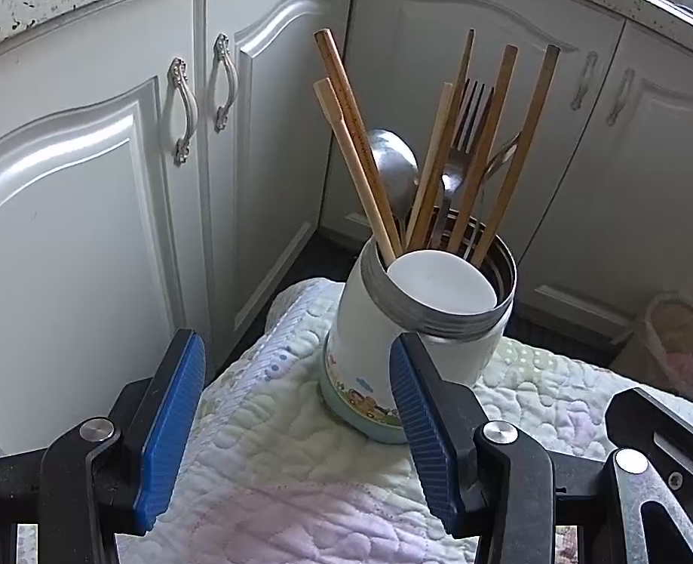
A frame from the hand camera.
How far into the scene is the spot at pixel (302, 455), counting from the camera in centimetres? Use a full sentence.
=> The estimated depth of the spot at pixel (302, 455) from the camera is 28.3cm.
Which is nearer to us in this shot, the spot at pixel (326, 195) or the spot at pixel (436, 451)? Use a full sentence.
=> In the depth comparison of the spot at pixel (326, 195) and the spot at pixel (436, 451), the closer one is the spot at pixel (436, 451).
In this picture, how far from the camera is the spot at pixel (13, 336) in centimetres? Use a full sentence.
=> The z-distance from the camera to the spot at pixel (13, 336) is 28.3cm.
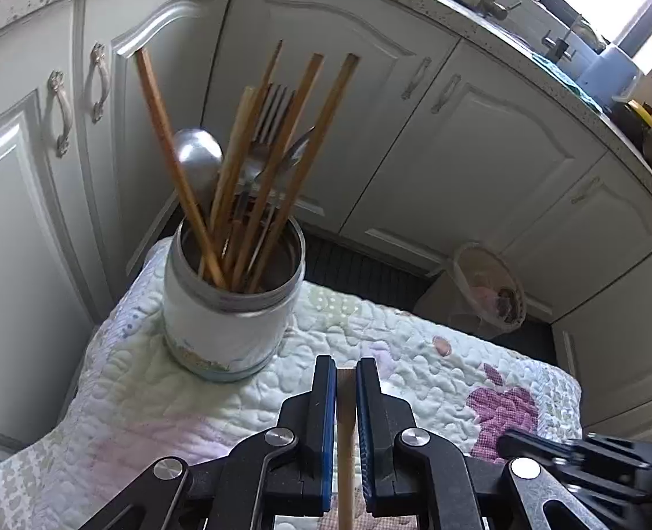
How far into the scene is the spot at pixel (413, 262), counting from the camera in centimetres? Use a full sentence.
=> The estimated depth of the spot at pixel (413, 262) from the camera is 107.4cm.
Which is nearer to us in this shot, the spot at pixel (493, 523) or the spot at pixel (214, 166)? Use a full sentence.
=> In the depth comparison of the spot at pixel (493, 523) and the spot at pixel (214, 166), the closer one is the spot at pixel (493, 523).
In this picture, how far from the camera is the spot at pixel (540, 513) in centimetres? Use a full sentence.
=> The z-distance from the camera to the spot at pixel (540, 513) is 4.5cm.
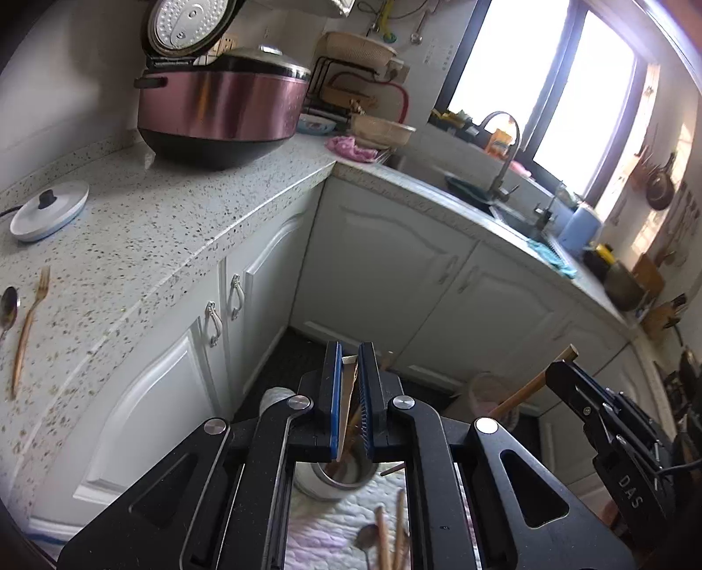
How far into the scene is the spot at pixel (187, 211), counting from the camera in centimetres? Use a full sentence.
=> The estimated depth of the spot at pixel (187, 211) from the camera is 30.0cm.
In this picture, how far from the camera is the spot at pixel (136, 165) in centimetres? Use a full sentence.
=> The z-distance from the camera to the spot at pixel (136, 165) is 36.2cm.
